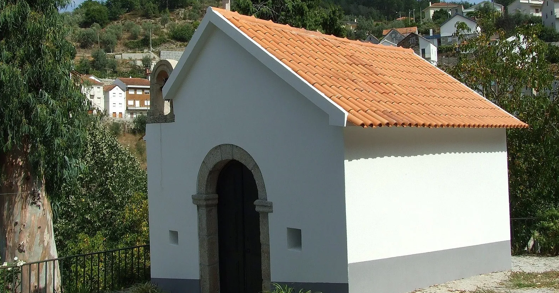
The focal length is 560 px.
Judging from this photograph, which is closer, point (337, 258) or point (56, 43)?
point (337, 258)

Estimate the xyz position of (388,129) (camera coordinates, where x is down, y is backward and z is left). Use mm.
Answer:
(-228, -7589, -1472)

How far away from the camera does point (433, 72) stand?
10.5 m

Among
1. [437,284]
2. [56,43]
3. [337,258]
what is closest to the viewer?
[337,258]

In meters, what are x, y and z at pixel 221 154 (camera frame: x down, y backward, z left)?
(0.12, -8.53, 0.89)

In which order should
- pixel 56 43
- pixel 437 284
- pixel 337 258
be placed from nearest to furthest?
1. pixel 337 258
2. pixel 437 284
3. pixel 56 43

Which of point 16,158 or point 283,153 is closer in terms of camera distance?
point 283,153

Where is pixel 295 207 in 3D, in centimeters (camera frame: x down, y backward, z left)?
(82, -754, -21)

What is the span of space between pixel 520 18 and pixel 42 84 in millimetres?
75880

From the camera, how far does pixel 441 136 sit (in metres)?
8.42

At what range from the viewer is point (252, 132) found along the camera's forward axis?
8071 mm

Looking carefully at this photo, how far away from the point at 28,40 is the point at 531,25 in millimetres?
12517

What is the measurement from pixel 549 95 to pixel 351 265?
9511 mm

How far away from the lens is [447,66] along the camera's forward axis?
16.1 metres

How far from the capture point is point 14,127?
11494 mm

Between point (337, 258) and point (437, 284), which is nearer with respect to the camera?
point (337, 258)

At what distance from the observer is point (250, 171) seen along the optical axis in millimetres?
8413

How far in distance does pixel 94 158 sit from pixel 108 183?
1.12 m

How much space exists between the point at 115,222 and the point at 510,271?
14867 millimetres

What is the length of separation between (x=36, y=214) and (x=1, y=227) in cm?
84

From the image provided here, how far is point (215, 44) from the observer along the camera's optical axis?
8.63 metres

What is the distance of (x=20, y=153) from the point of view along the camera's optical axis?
41.3 feet

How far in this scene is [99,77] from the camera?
7217 cm
